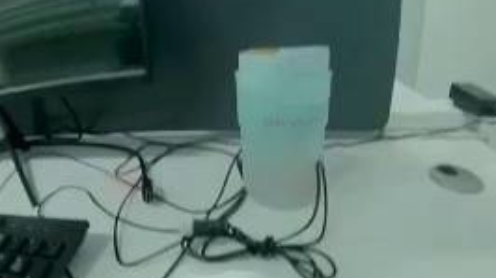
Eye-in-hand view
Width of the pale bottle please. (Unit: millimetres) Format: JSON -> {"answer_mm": 71}
